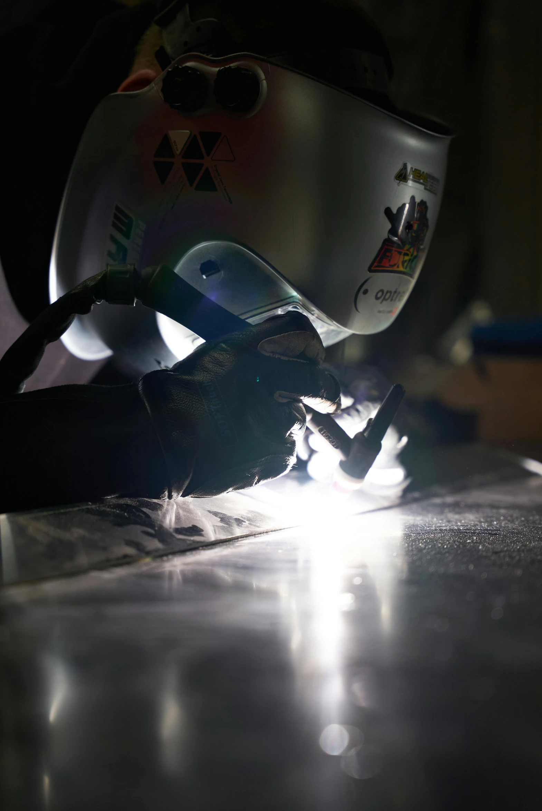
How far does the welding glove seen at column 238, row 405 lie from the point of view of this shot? 0.575 metres.
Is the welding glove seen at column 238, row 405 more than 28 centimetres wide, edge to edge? No.
